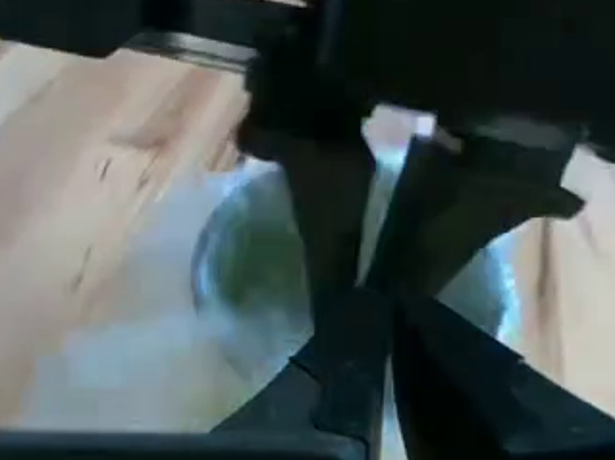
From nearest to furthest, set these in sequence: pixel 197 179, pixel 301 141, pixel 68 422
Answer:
pixel 301 141, pixel 68 422, pixel 197 179

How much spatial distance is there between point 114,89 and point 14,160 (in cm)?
8.1

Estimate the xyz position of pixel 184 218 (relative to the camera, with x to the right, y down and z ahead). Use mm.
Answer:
(-64, -6, 325)

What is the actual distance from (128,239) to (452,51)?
0.253 m

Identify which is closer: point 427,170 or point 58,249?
point 427,170

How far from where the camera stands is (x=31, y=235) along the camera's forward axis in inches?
11.93

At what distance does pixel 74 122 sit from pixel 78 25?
243mm

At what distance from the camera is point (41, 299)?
11.08 inches

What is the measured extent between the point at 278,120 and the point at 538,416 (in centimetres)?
10.0

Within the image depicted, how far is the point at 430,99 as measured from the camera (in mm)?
88

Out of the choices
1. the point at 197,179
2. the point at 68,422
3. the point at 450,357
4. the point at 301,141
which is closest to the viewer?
the point at 450,357

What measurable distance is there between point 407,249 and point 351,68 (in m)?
0.078

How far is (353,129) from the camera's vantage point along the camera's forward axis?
144 millimetres

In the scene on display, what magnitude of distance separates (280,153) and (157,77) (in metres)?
0.279

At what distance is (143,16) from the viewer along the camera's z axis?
0.139 metres

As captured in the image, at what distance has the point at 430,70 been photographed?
85mm

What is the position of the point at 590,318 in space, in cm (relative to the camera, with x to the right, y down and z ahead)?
(14.3, 4.5, 31.3)

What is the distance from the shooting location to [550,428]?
6.1 cm

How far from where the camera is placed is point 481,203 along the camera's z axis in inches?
5.81

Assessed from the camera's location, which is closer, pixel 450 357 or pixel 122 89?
pixel 450 357

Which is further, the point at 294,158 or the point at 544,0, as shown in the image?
the point at 294,158

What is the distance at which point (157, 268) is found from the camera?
0.302m

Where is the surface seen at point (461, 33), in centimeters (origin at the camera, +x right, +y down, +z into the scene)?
(2.1, -2.6, 8.2)
